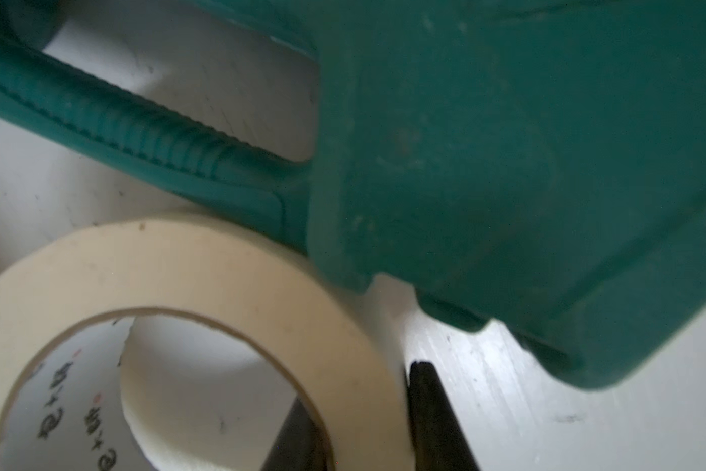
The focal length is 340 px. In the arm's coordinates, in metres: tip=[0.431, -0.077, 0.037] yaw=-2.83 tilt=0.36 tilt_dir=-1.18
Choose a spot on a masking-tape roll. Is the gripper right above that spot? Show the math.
Masking-tape roll: pixel (192, 267)
Spot straight below the gripper: (377, 395)
Offset right in the picture ≈ -0.039 m
Offset up in the picture ≈ 0.040 m
Picture right, in the arm's axes = (cos(yaw), sin(yaw)) = (cos(-2.83), sin(-2.83)) = (-0.952, -0.307)
Picture up, in the arm's axes = (-sin(yaw), cos(yaw)) = (0.307, -0.952)
Move = offset right · picture right + offset up · picture up = -0.039 · (-0.952, -0.307) + 0.040 · (0.307, -0.952) = (0.049, -0.026) m
Target = tip + move = (0.431, -0.077) + (0.049, -0.026) = (0.480, -0.103) m
Distance to move = √(0.049² + (-0.026)²) = 0.055 m
Lined up (within 0.02 m)? 0.055 ≥ 0.02, so no
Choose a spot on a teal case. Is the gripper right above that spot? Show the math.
Teal case: pixel (578, 63)
Spot straight below the gripper: (377, 395)
Offset right in the picture ≈ 0.029 m
Offset up in the picture ≈ 0.075 m
Picture right, in the arm's axes = (cos(yaw), sin(yaw)) = (cos(-2.83), sin(-2.83)) = (-0.952, -0.307)
Picture up, in the arm's axes = (-sin(yaw), cos(yaw)) = (0.307, -0.952)
Move = offset right · picture right + offset up · picture up = 0.029 · (-0.952, -0.307) + 0.075 · (0.307, -0.952) = (-0.005, -0.080) m
Target = tip + move = (0.431, -0.077) + (-0.005, -0.080) = (0.426, -0.157) m
Distance to move = √((-0.005)² + (-0.080)²) = 0.080 m
Lined up (within 0.02 m)? 0.080 ≥ 0.02, so no
